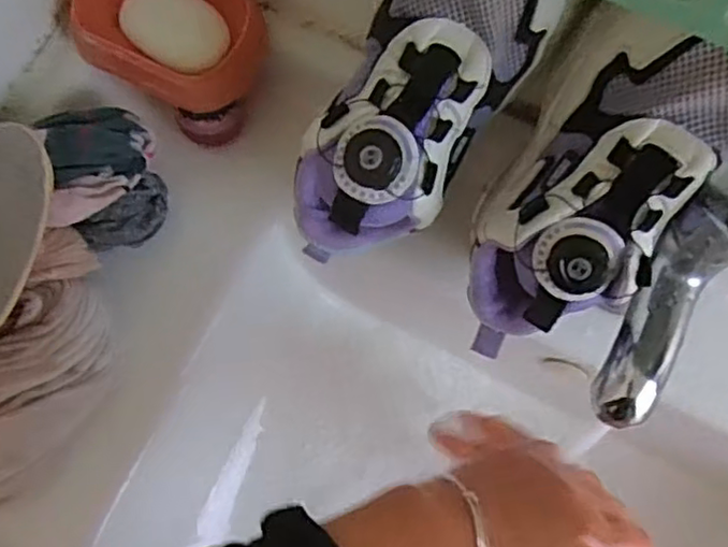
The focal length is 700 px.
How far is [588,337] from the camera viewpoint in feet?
1.558

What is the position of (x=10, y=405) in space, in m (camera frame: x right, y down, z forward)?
(-0.216, 0.081, 0.410)

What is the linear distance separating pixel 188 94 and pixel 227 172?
64 millimetres

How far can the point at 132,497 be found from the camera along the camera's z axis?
0.451m

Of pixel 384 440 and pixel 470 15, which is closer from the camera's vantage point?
pixel 470 15

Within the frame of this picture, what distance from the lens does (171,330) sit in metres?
0.471

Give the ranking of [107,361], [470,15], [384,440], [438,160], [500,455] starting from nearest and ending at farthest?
1. [470,15]
2. [438,160]
3. [500,455]
4. [107,361]
5. [384,440]

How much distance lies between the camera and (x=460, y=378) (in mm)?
590

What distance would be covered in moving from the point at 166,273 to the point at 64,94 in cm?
14.6

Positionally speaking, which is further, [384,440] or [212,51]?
[384,440]

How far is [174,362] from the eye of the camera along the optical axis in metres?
0.470

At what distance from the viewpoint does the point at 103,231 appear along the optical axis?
1.451 feet

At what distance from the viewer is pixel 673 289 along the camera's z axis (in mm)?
380

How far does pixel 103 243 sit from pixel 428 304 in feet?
0.881

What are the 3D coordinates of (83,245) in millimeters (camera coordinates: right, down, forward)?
(-174, -17, 422)

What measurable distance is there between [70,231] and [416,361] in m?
0.300

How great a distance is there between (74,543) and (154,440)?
0.080 meters

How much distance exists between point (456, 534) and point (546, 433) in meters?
0.249

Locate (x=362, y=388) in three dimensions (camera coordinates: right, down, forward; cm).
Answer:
(-0.2, 9.6, 58.1)

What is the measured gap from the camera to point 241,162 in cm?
49.3

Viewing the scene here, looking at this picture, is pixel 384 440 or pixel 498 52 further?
pixel 384 440

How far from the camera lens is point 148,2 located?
0.453 metres

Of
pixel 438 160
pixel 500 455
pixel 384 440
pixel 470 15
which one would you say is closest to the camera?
pixel 470 15
